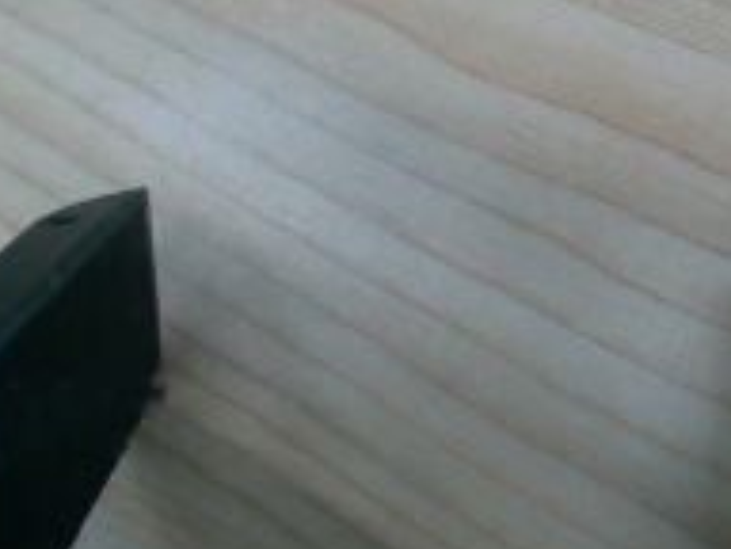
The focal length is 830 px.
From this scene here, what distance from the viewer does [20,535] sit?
69mm

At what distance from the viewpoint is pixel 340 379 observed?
0.10m

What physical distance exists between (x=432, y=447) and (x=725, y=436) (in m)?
0.04

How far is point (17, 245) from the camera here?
3.11 inches

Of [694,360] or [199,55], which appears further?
[199,55]

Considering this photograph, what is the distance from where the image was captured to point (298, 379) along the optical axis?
0.10m

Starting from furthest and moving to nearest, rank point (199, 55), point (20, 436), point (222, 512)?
point (199, 55)
point (222, 512)
point (20, 436)

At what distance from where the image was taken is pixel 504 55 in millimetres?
121

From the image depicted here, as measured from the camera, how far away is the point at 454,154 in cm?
11.5

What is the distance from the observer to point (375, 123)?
0.12m

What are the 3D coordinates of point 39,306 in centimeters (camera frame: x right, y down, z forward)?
(-2.7, 0.3, 7.0)

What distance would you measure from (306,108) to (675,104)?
0.05 m

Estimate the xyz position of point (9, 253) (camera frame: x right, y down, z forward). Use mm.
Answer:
(-33, -2, 78)

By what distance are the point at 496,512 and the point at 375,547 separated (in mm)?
14

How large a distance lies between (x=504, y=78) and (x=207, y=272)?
0.167 feet

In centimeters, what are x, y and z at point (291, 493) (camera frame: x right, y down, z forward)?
(-0.8, 2.5, 9.8)

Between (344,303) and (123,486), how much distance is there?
0.03 metres

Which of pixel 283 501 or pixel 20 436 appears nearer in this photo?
pixel 20 436

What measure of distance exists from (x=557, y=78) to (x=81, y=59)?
7.1cm

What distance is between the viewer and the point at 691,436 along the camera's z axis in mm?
99

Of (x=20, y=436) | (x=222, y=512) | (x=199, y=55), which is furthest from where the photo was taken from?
(x=199, y=55)

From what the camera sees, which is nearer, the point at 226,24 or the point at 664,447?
the point at 664,447

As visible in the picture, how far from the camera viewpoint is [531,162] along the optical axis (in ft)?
0.37
